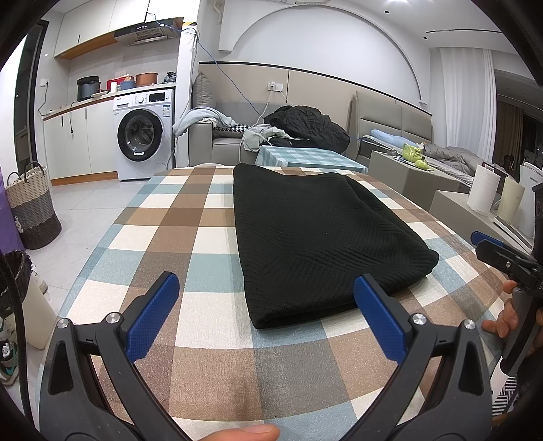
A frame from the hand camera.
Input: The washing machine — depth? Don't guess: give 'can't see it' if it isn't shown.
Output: 169.9 centimetres
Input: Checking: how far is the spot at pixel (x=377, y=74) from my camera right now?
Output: 230.5 centimetres
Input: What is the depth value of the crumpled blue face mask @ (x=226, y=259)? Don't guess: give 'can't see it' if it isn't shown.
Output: can't see it
